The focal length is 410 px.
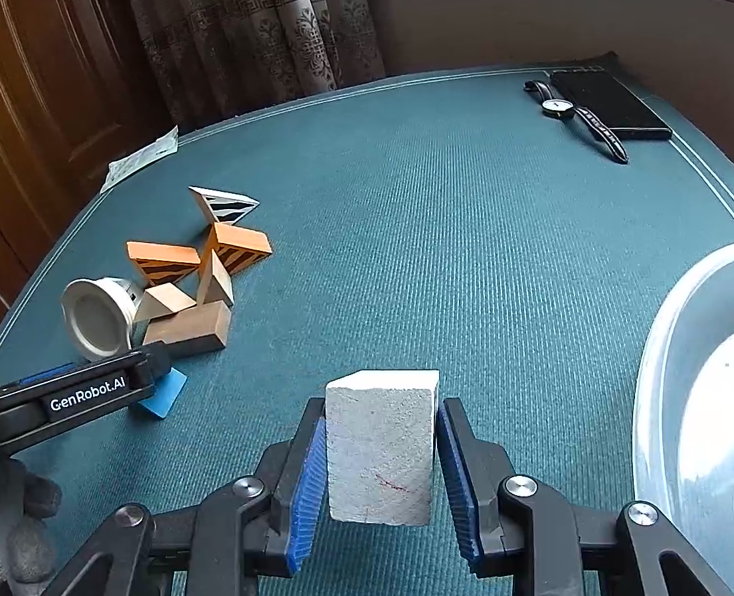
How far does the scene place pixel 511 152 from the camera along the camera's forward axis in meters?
0.298

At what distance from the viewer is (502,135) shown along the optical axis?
0.321 meters

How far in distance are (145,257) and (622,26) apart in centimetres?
58.5

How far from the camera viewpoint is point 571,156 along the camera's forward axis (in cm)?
27.6

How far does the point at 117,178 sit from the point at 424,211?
523 millimetres

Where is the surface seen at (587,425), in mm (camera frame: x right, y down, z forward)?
(90, 52, 145)

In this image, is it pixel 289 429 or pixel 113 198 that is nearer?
pixel 289 429

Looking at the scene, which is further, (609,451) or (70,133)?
(70,133)

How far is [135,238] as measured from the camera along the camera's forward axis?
1.229ft

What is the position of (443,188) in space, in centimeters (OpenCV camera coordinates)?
(5.4, -7.9, 28.3)

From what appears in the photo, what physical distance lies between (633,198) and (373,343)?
0.197m

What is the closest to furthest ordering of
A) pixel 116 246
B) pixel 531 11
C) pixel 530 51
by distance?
pixel 116 246 → pixel 531 11 → pixel 530 51

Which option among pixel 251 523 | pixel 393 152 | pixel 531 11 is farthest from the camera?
pixel 531 11

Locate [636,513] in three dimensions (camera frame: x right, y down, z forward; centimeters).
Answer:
(5.5, 4.5, 6.2)

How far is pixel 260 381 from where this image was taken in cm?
20.8

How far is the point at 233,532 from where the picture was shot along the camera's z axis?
0.216 feet

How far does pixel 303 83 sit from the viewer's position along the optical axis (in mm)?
713

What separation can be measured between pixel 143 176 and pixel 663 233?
60.4 cm

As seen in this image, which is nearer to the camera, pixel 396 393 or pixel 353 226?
pixel 396 393

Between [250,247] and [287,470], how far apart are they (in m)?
0.210

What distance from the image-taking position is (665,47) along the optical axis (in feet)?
1.090

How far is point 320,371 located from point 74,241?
1.466 ft

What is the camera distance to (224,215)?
0.318 meters
